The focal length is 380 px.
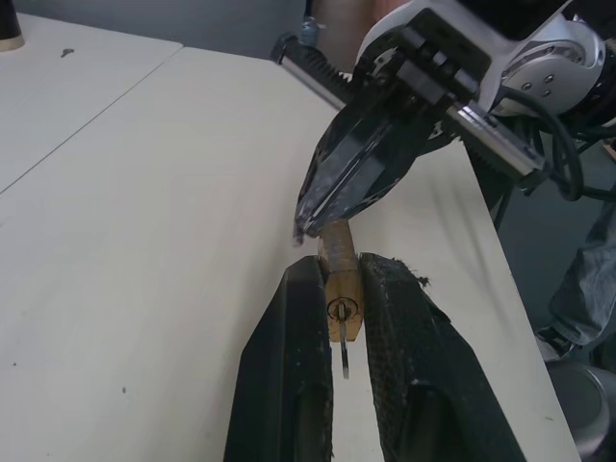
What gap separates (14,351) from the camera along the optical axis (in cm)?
20.3

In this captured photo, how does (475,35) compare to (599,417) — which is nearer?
(475,35)

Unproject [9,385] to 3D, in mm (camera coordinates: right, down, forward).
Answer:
(-152, 77, 190)

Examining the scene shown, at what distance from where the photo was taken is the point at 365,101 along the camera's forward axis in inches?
5.43

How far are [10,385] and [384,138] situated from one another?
0.714ft

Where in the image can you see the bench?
[145, 242]

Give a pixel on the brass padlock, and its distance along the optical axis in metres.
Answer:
(339, 279), 0.094 metres

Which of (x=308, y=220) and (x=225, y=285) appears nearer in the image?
(x=308, y=220)

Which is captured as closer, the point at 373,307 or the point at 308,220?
the point at 373,307

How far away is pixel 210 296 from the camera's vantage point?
0.242 m

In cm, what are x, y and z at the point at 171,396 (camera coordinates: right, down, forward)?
(-7.1, 8.4, 19.4)

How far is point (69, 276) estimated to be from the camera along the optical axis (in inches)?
9.57

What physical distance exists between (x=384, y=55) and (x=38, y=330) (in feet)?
0.761

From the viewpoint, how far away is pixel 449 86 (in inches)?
5.19

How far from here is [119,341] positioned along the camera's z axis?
213 millimetres

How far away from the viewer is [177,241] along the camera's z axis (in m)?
0.276

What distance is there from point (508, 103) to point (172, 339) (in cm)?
23.7

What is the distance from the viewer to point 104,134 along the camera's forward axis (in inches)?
14.79
